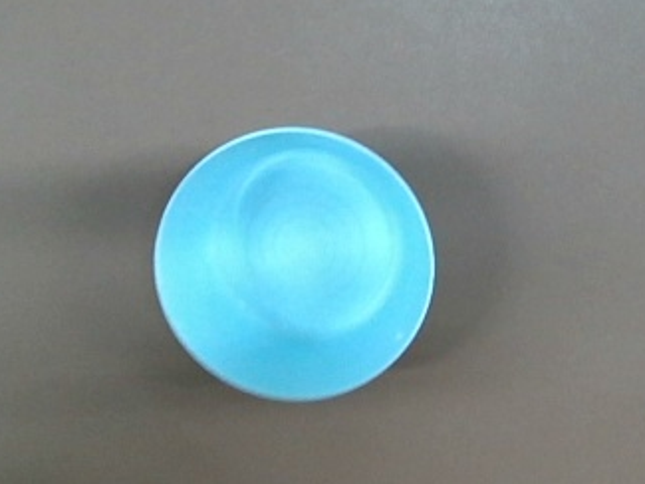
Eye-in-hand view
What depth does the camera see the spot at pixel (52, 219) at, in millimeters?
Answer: about 385 mm
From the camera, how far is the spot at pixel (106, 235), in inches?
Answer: about 15 in
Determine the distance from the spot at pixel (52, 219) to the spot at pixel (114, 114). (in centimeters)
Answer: about 6 cm
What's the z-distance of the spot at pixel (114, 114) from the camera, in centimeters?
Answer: about 37 cm
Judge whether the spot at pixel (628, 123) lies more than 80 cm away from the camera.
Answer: no
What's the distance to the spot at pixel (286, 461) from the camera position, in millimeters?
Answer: about 402 mm
